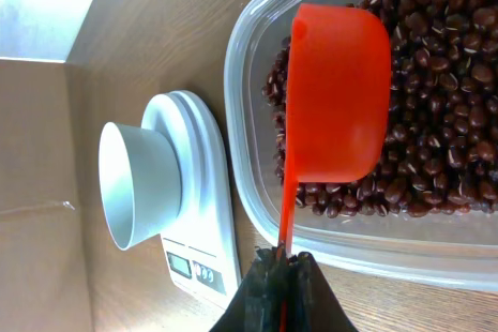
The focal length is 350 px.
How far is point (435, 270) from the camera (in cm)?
9.9
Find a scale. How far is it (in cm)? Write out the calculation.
Position in the image: (198, 239)
Edge pixels: (175, 91), (211, 301)
Span in the image = √((211 − 175)² + (301 − 91)²) = 213 px
True span ≈ 21.2 cm
Depth = focal length × true span ÷ span in the image = 350 × 21.2 ÷ 213 = 34.8 cm
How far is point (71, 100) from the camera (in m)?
0.98
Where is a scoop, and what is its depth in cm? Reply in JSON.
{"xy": [338, 68], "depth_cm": 9.5}
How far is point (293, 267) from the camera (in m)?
0.08
